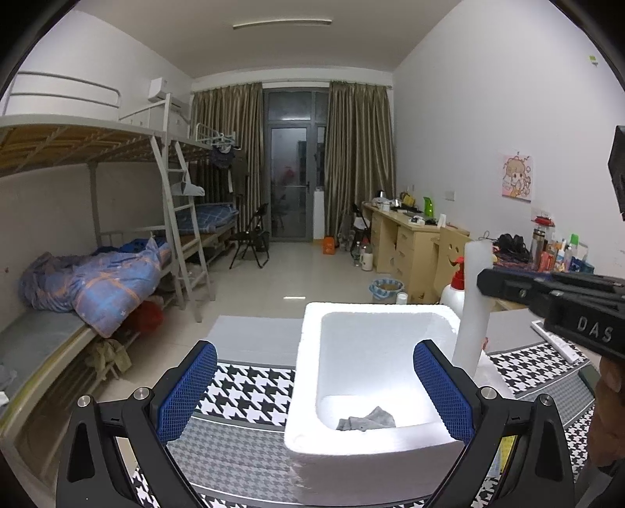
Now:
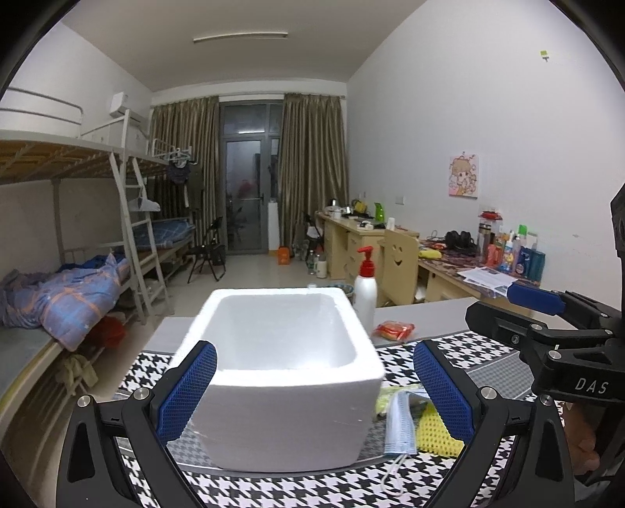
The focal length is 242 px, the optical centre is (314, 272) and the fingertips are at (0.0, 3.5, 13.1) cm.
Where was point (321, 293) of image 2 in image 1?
[432, 312]
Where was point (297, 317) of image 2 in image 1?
[399, 338]
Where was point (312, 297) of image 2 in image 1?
[421, 316]
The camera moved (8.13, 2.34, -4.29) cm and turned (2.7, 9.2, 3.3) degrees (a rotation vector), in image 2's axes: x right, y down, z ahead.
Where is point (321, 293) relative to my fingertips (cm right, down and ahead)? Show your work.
In image 1: (432, 312)
Lens distortion: too large to triangulate
Estimated depth: about 31.5 cm
Right of the camera = (x - centre x) * depth / focal length = (321 - 314) * 31.5 / 242 = 0.9 cm
Down from the camera = (y - centre y) * depth / focal length = (293 - 272) * 31.5 / 242 = 2.7 cm
From the fingertips = (right, down, depth) - fingertips = (0.9, 2.7, 31.5) - (0.0, 3.5, 13.1) = (0.9, -0.8, 18.4) cm
Would the fingertips close on that exact spot? no
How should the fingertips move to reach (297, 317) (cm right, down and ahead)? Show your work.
In image 1: (399, 338)
Lens distortion: too large to triangulate
Estimated depth: about 31.9 cm
Right of the camera: about -2.4 cm
Down from the camera: about 6.1 cm
From the fingertips = (right, down, depth) - fingertips = (-2.4, 6.1, 31.9) - (0.0, 3.5, 13.1) = (-2.4, 2.6, 18.8) cm
Would the fingertips close on that exact spot? no
